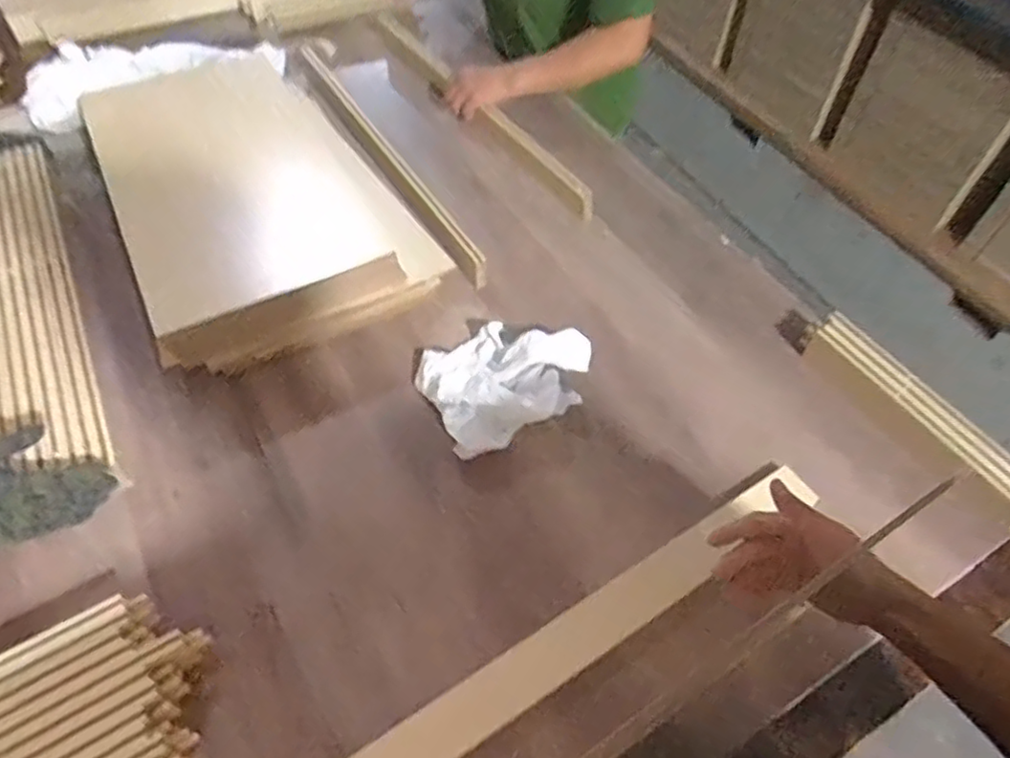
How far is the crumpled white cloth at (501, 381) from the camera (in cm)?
83.2
